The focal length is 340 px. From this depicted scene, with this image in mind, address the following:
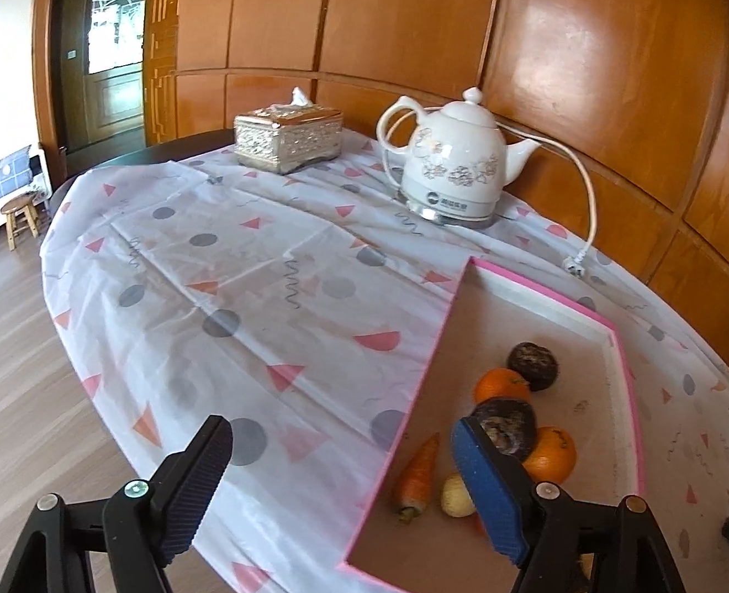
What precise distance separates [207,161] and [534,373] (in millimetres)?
626

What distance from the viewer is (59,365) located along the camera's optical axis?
21.3 centimetres

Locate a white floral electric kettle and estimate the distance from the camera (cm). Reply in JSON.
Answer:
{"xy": [454, 163], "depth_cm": 41.9}

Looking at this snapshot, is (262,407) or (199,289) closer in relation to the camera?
(262,407)

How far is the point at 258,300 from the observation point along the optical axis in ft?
0.921

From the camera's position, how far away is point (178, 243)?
0.333m

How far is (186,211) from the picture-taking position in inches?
15.59

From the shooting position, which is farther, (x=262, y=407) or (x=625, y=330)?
(x=625, y=330)

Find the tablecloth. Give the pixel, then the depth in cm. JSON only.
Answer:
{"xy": [244, 296], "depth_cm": 28.2}

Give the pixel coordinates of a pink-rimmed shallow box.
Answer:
(432, 351)

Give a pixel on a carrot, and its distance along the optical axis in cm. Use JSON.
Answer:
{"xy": [418, 473], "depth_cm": 16.5}

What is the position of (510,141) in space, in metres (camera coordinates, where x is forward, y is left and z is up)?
(0.505, -0.252, 0.269)

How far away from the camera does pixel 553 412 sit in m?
0.233

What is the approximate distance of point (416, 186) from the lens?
0.468 metres

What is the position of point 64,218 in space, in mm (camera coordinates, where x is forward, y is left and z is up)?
(320, 404, 120)

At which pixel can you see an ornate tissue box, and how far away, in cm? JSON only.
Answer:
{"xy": [289, 138], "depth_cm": 50.5}

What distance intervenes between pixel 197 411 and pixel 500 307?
0.289 metres

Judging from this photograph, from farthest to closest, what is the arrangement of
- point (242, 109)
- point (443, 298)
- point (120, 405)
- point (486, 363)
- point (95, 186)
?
point (242, 109), point (95, 186), point (443, 298), point (486, 363), point (120, 405)

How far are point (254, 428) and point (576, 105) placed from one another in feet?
1.987

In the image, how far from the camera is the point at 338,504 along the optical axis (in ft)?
0.532

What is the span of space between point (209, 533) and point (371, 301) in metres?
0.228

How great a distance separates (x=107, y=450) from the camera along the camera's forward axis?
0.582 ft
